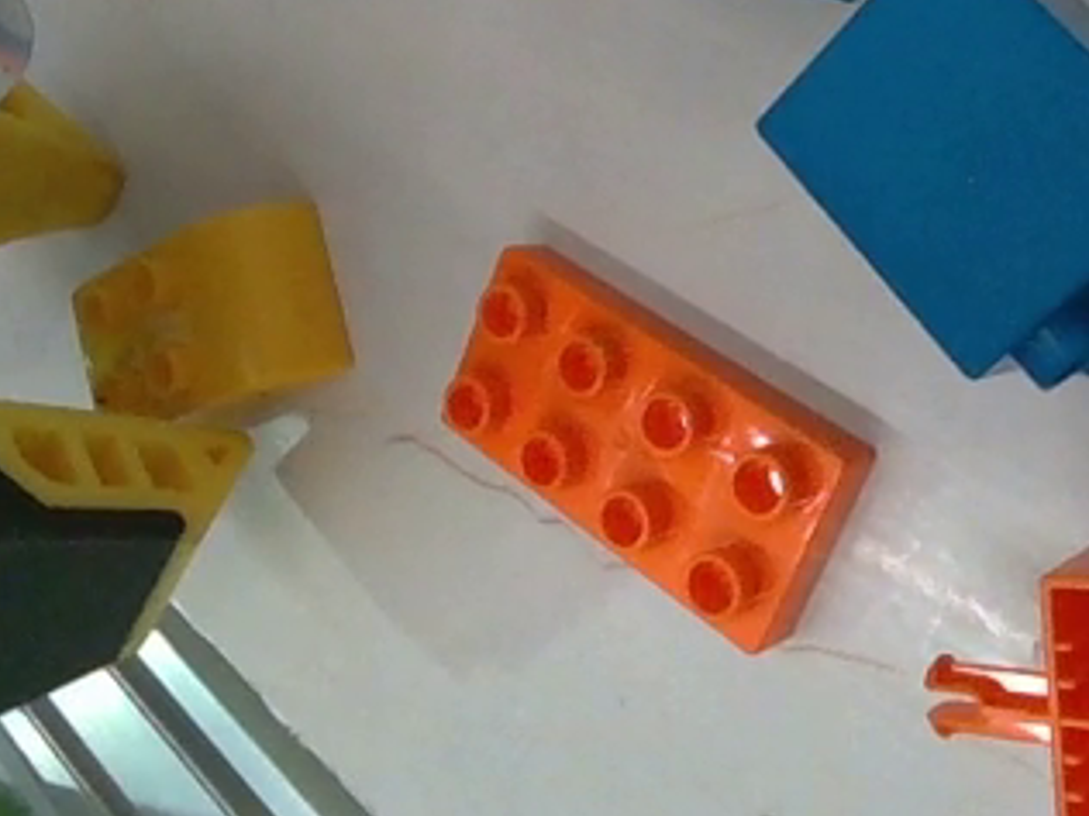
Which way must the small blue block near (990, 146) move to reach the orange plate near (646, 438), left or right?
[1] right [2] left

[2] left

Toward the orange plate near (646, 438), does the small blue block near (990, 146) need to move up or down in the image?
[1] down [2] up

[1] down

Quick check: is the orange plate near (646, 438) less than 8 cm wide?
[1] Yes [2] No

[1] Yes

